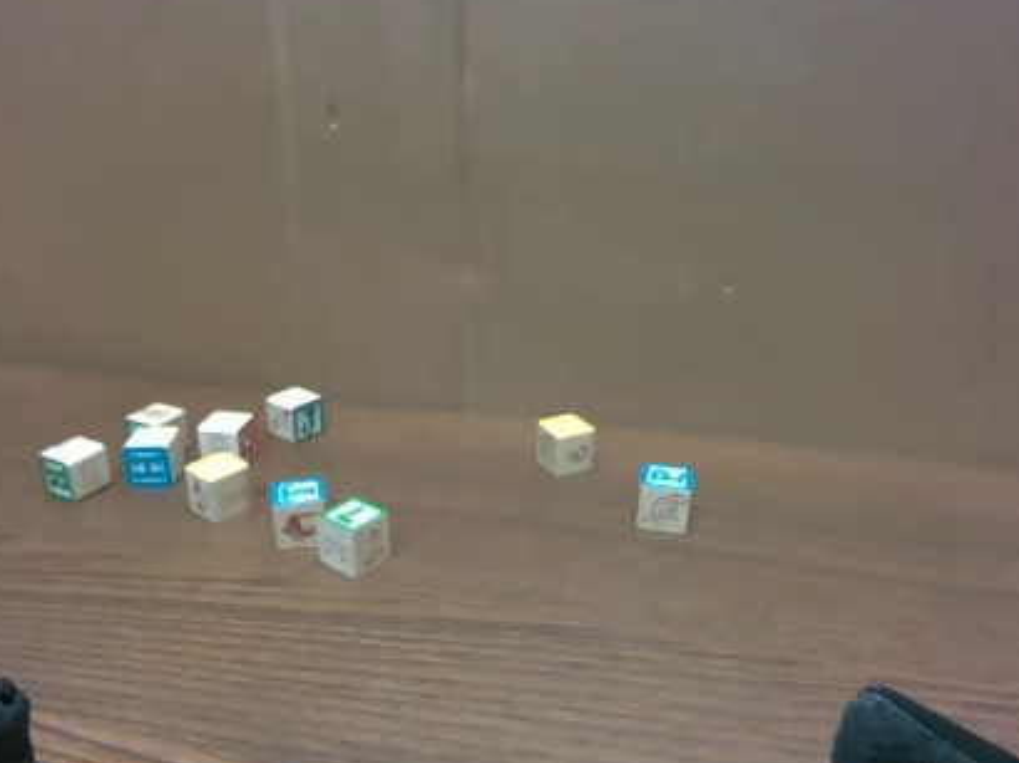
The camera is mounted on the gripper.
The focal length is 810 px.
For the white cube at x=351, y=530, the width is 3.8 centimetres.
